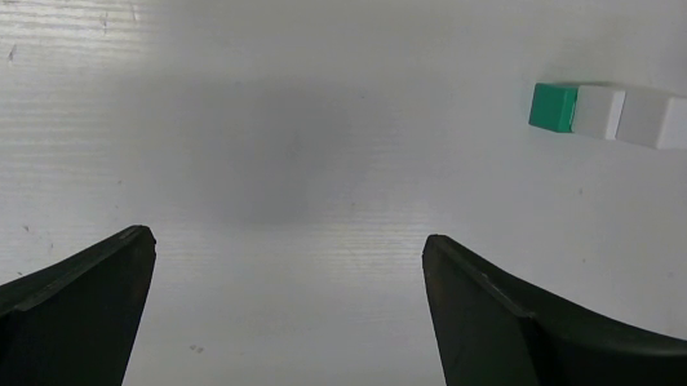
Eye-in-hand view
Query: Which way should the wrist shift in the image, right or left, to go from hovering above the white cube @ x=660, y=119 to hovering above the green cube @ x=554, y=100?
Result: left
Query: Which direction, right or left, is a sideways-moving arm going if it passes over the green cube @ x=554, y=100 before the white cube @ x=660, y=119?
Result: right
